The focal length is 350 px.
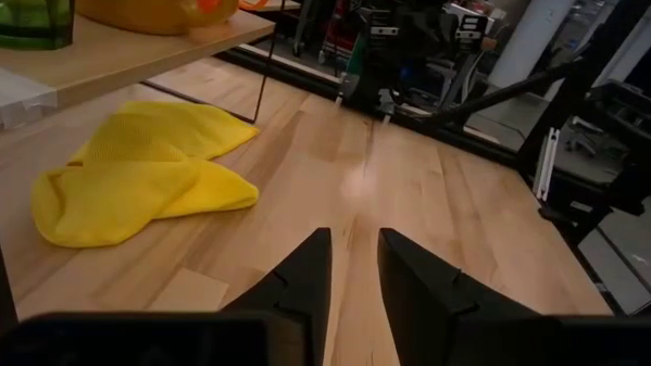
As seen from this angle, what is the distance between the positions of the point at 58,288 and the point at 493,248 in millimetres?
462

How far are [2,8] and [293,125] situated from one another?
1.373ft

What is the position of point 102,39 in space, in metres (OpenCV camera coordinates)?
(-0.149, -0.096, 0.236)

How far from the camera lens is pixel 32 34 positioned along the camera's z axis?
0.189m

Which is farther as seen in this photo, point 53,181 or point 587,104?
point 587,104

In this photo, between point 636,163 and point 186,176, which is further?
point 636,163

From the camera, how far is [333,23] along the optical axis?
13.301 feet

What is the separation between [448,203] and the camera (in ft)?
1.725

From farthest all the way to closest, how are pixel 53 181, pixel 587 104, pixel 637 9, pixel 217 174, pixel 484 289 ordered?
pixel 587 104 > pixel 637 9 > pixel 217 174 > pixel 53 181 > pixel 484 289

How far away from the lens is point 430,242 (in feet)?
1.397

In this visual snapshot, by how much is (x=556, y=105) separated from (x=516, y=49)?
4860mm

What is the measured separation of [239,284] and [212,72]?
19.47 inches

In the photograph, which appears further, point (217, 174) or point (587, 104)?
point (587, 104)

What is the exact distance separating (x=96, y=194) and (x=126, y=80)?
11.8 centimetres

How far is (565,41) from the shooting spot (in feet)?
14.937

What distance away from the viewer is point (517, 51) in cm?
473.2

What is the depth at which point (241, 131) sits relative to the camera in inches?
19.34

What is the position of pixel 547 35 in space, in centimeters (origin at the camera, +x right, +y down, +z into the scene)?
(290.7, -193.8, 456.5)

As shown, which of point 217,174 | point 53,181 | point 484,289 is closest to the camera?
point 484,289

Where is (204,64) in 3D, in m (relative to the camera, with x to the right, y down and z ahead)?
(-0.233, -0.229, 0.682)

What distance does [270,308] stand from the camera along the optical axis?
6.0 cm

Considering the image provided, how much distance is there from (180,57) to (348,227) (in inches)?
9.38

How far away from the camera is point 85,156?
31.4 cm
